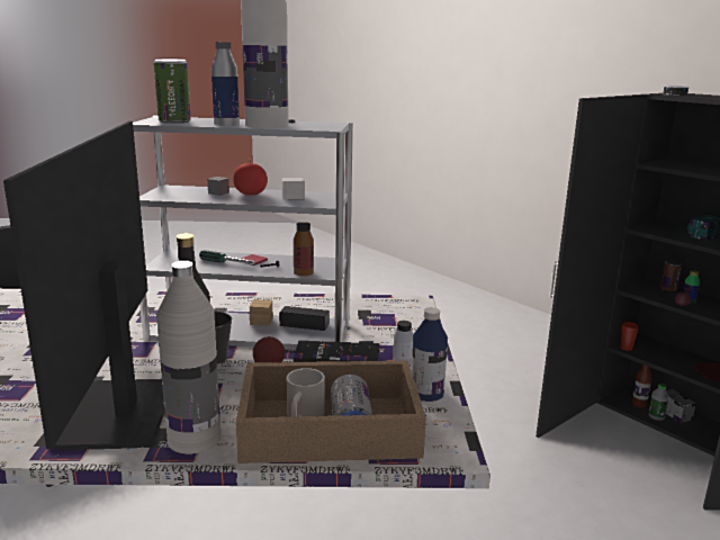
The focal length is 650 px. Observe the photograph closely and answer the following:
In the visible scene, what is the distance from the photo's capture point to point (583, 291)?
2.567 metres

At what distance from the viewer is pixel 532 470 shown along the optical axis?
2.448 m

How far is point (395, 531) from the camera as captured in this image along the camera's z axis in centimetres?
212.8

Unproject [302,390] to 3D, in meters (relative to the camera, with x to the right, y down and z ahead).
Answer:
(-0.099, 0.206, 1.113)

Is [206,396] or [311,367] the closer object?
[206,396]

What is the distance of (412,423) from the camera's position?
1.041m

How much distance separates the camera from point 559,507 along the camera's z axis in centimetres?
225.4

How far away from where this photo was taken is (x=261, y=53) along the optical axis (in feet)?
4.075

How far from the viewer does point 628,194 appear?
8.517 feet

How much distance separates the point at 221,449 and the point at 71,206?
45.1 cm

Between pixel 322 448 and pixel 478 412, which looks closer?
pixel 322 448

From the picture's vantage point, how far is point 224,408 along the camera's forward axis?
1.194 metres

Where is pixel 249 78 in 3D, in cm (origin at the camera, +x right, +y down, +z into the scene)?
(-21.5, -37.2, 126.6)

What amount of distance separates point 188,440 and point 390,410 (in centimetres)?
36.4

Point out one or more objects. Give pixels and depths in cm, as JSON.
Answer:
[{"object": "mug", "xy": [305, 395], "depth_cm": 111.6}, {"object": "cube", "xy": [261, 312], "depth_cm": 150.2}, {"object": "bottle", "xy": [188, 365], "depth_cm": 101.1}]

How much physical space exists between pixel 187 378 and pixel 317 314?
0.507 meters

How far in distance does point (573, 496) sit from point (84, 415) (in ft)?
5.867

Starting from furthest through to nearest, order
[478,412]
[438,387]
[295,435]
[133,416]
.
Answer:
[478,412] → [438,387] → [133,416] → [295,435]
